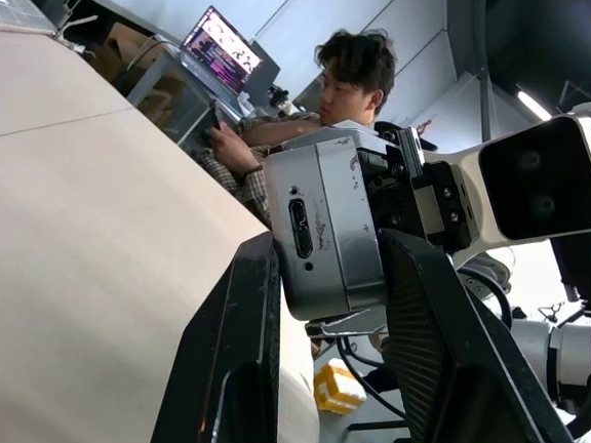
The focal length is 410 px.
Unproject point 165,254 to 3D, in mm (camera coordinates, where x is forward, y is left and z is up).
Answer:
(401, 128, -33)

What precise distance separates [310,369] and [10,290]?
31.9cm

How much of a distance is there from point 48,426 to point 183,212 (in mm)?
315

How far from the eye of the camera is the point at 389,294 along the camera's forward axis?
0.089 m

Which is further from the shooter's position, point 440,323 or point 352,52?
point 352,52

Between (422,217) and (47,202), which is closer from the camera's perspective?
(422,217)

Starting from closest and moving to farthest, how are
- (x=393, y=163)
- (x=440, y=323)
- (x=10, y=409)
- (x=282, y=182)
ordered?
(x=440, y=323)
(x=282, y=182)
(x=393, y=163)
(x=10, y=409)

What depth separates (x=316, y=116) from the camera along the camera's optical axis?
3.825 ft

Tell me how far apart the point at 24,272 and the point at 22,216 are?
5.3 centimetres

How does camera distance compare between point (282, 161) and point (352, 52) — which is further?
point (352, 52)

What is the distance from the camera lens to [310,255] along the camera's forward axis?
89 mm

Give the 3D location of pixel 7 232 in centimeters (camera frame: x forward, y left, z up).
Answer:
(27.4, 19.6, -0.7)

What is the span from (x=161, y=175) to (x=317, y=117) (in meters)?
0.710

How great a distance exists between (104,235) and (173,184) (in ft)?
0.662

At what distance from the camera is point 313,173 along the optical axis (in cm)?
9.4

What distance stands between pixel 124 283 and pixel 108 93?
15.20 inches

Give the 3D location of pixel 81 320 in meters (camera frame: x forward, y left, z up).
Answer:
(0.270, 0.142, -0.066)

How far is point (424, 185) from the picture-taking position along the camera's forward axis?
0.567 feet

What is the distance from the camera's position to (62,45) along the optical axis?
1.945 feet

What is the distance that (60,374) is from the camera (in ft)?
0.759

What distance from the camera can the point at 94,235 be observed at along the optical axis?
0.340m

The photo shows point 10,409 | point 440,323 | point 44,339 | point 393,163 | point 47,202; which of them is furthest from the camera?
point 47,202

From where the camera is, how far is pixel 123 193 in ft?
1.386
